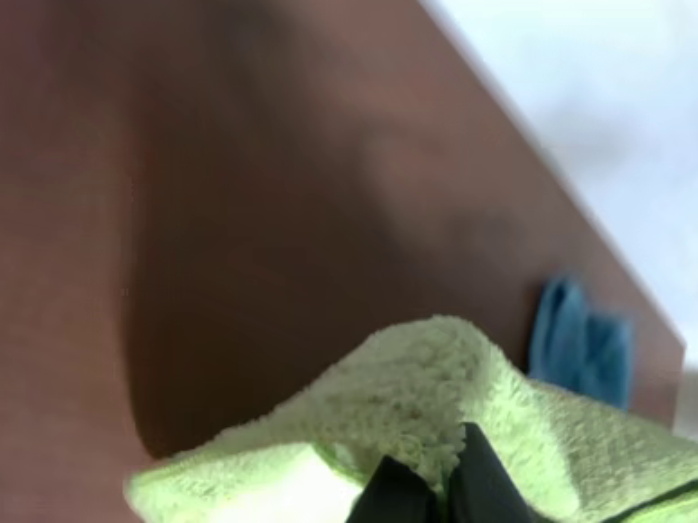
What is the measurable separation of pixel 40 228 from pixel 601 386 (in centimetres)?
42.3

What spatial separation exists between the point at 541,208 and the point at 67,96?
36.8 cm

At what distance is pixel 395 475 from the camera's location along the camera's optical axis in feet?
0.244

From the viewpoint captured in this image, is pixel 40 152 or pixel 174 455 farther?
pixel 174 455

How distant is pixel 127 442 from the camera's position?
233 mm

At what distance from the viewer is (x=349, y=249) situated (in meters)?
0.310

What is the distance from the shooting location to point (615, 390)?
0.468 m

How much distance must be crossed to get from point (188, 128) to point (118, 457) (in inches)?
4.98

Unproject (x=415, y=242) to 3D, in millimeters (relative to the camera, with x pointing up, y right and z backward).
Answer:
(11, 41, -351)

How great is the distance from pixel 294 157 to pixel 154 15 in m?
0.083

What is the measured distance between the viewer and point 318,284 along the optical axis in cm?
29.6

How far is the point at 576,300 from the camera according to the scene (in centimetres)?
48.7

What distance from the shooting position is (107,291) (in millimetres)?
222

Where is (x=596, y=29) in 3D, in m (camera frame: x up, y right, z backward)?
(0.148, 0.157, -0.351)

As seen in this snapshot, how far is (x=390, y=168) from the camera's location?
329mm

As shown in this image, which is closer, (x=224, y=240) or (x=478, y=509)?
(x=478, y=509)

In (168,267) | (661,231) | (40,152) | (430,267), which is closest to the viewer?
(40,152)
